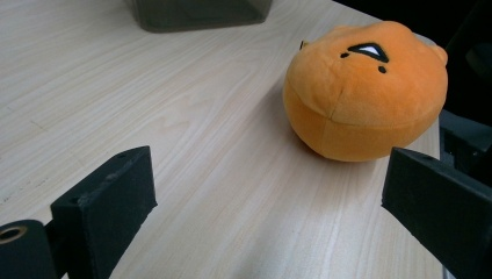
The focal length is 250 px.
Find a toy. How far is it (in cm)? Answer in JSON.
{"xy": [364, 87], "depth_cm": 16.4}
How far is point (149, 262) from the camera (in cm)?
15.6
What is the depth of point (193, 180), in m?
0.197
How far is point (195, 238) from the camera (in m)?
0.170
